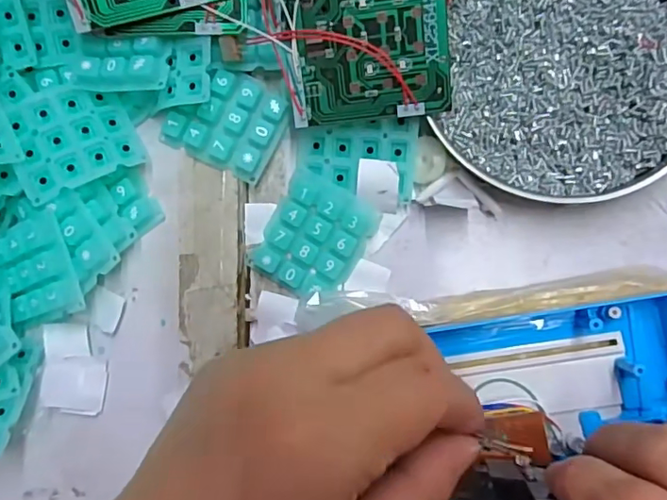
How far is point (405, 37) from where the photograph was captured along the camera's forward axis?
0.236 meters

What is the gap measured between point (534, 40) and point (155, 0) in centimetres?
18.4

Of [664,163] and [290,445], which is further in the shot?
[664,163]

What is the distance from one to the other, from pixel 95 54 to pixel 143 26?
0.028 metres

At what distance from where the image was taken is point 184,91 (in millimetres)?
258

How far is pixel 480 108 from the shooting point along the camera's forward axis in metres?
0.266

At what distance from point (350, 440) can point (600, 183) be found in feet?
0.619

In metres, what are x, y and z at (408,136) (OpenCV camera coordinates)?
(0.036, -0.057, 0.262)

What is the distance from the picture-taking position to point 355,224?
261 millimetres

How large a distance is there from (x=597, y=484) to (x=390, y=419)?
0.232 feet

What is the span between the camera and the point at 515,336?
236mm

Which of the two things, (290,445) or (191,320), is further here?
(191,320)

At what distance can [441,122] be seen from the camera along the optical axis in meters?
0.263

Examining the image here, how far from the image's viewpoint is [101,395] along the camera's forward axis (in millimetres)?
270

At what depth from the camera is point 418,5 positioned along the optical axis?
231mm

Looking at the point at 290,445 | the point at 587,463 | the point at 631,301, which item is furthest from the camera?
the point at 631,301

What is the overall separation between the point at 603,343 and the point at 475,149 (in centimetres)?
10.4

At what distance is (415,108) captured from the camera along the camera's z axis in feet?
0.808

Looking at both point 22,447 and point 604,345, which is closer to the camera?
point 604,345

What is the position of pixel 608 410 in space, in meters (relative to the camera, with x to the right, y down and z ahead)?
(0.115, 0.067, 0.232)

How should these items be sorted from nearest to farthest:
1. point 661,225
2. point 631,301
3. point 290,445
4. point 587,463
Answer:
point 290,445
point 587,463
point 631,301
point 661,225

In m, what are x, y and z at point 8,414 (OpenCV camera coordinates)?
(-0.157, 0.079, 0.259)

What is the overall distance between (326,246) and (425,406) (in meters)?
0.130
